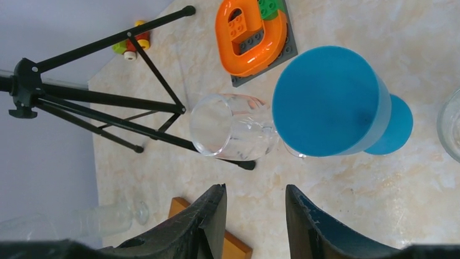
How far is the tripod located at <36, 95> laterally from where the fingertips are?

Left 27.7 centimetres

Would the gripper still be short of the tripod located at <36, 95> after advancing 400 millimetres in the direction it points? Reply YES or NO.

NO

